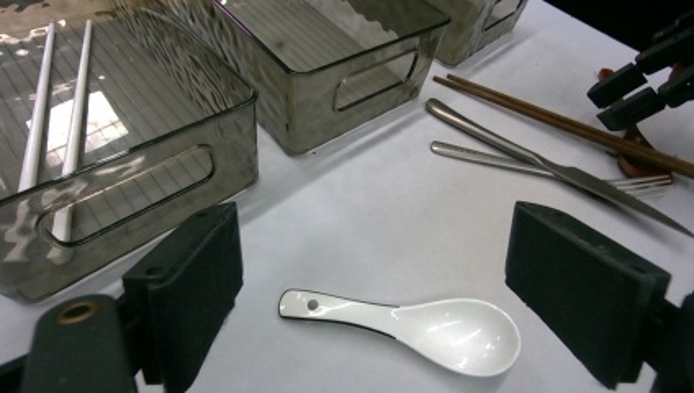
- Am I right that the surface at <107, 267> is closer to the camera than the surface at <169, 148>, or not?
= no
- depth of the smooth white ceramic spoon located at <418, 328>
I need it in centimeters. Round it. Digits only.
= 20
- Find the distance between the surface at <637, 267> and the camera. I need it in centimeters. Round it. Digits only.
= 6
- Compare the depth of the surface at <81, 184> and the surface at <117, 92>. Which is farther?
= surface at <117, 92>
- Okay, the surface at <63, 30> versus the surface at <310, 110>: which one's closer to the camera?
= surface at <310, 110>
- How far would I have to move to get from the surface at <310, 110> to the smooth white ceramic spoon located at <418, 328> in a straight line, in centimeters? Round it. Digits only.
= 15
